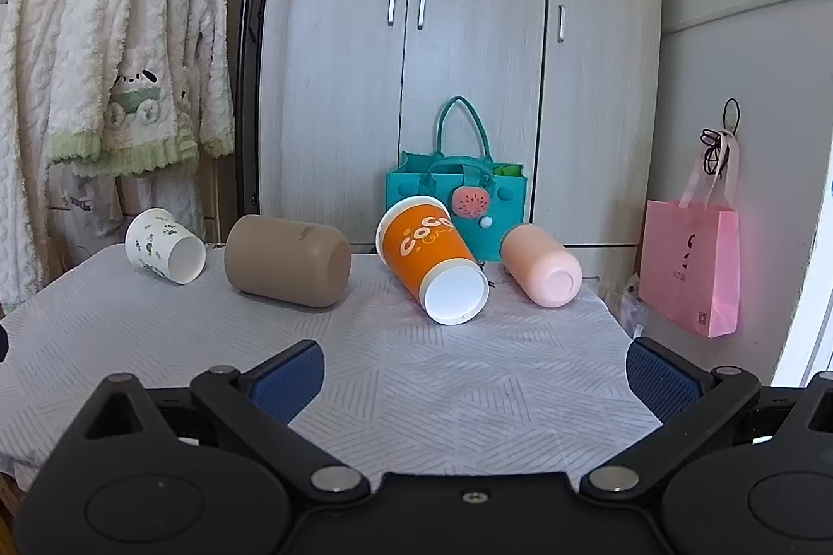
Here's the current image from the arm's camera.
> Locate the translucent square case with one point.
Not in frame.
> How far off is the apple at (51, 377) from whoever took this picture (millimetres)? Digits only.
No apple visible.
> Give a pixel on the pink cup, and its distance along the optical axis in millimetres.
(541, 265), 446 mm
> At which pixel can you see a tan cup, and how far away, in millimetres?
(287, 262), 385 mm
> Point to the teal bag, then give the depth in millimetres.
(460, 188), 961 mm
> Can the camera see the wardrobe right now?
Yes.
